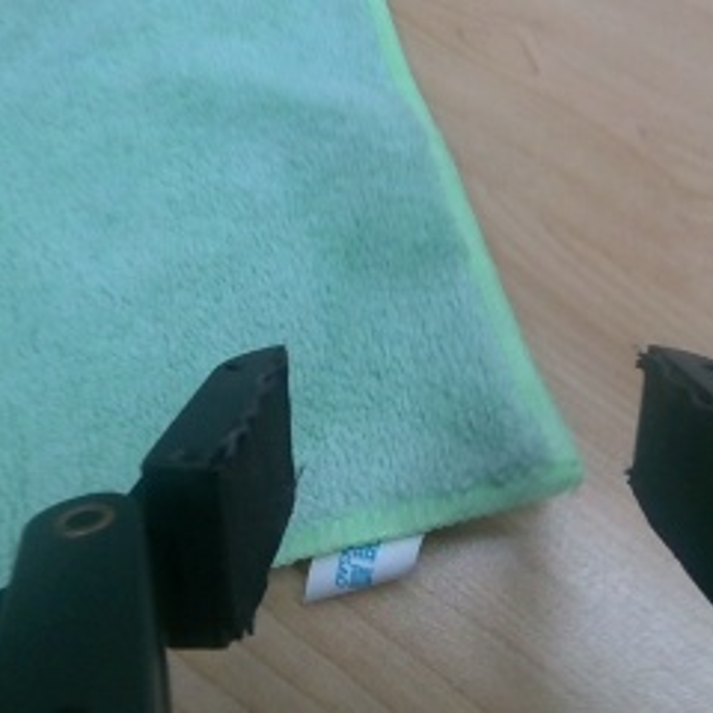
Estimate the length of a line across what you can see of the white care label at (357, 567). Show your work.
Real span ≈ 2.5 cm
Opposite edges: (308, 581), (417, 551)
Span in pixels = √((417 − 308)² + (581 − 551)²) = 113 px
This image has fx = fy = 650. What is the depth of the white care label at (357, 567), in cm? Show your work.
Distance = focal length × real span ÷ span in pixels = 650 × 2.5 ÷ 113 = 14.4 cm
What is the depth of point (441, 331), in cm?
16.7
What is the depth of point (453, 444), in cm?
15.5
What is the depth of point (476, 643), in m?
0.137
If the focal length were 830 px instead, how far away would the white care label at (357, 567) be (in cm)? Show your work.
Distance = focal length × real span ÷ span in pixels = 830 × 2.5 ÷ 113 = 18.4 cm
